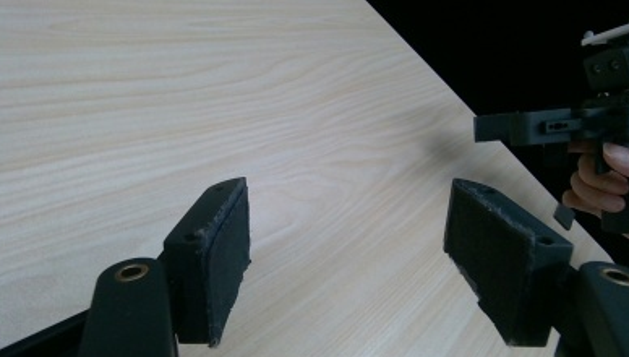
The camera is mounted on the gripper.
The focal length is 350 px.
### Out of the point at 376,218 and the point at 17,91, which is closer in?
the point at 17,91

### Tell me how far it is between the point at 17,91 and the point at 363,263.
0.226m

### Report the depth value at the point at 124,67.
0.239m

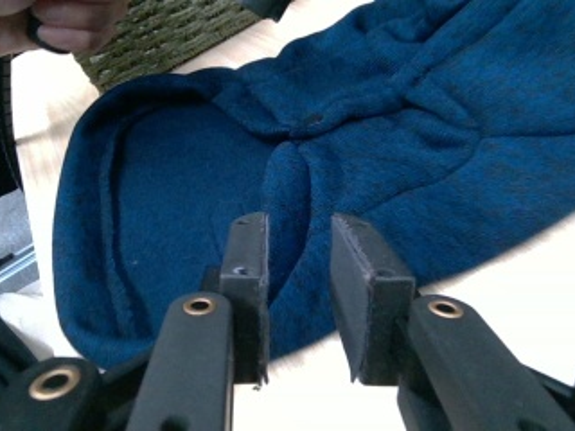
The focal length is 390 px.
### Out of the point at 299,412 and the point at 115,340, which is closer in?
the point at 299,412

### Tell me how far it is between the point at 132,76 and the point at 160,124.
0.080m

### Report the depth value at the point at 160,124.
0.269m

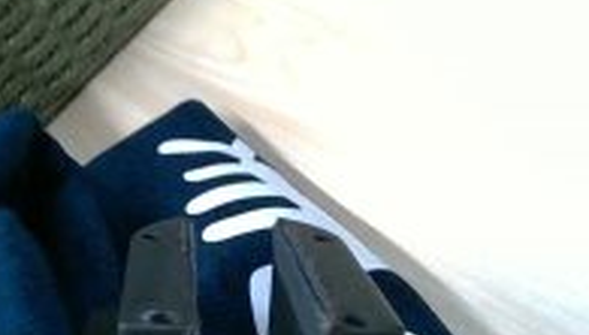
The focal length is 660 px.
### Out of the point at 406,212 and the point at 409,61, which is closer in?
the point at 406,212

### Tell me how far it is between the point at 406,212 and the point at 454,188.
0.017m

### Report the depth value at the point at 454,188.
0.227m

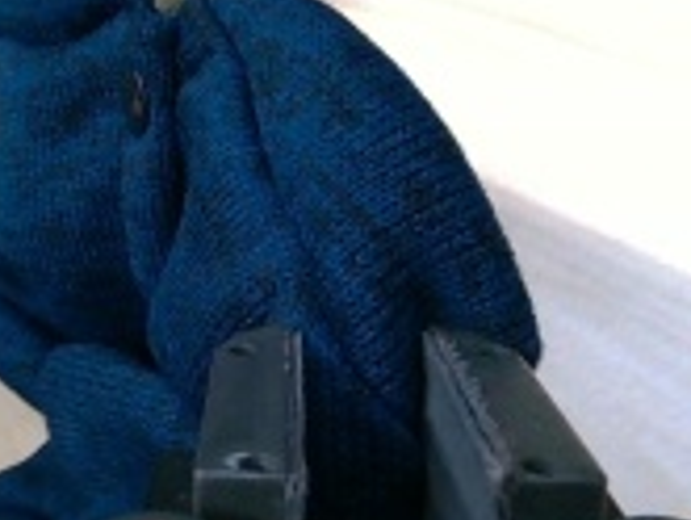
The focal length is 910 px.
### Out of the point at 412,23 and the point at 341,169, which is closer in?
the point at 341,169

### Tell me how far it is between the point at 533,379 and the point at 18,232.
0.108m

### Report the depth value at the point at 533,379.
0.092m

